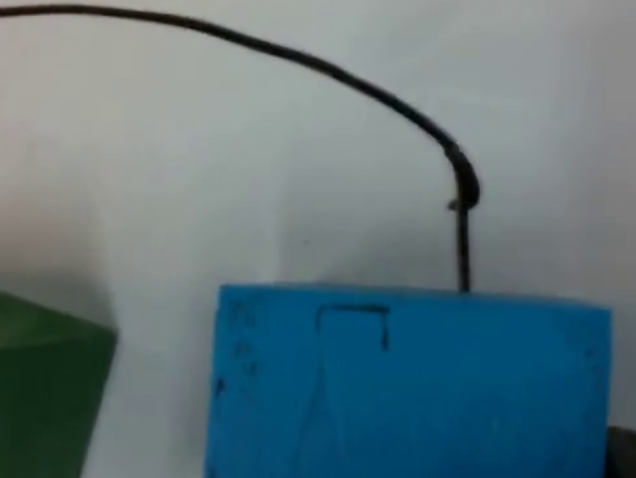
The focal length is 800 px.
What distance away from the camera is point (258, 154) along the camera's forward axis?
0.527ft

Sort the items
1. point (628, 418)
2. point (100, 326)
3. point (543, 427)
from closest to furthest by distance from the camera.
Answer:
point (543, 427)
point (628, 418)
point (100, 326)

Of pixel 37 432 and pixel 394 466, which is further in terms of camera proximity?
pixel 37 432

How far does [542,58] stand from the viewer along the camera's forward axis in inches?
5.88

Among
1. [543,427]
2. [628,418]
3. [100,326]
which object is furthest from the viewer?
[100,326]

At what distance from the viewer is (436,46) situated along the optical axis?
0.505 feet

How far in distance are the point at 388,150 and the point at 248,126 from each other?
0.03 m

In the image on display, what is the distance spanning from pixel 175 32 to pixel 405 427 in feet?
0.35

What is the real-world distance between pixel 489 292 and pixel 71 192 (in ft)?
0.29

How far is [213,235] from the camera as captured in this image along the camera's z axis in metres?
0.16

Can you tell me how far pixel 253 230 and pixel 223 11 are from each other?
45mm

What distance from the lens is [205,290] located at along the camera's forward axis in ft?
0.53

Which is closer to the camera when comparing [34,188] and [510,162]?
[510,162]

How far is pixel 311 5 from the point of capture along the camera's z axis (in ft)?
0.53

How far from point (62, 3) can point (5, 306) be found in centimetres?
6.5

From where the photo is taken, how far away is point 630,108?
145 millimetres

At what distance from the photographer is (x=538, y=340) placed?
93 millimetres

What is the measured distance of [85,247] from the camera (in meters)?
0.17

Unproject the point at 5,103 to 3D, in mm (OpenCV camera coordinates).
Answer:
(-67, -29, 175)

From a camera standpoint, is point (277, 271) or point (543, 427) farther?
point (277, 271)

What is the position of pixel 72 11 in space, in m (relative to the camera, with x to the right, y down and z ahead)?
(-0.051, -0.047, 0.171)

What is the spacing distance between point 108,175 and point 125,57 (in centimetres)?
2.5

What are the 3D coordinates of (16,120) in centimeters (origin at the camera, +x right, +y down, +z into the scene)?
(-6.4, -2.5, 17.4)
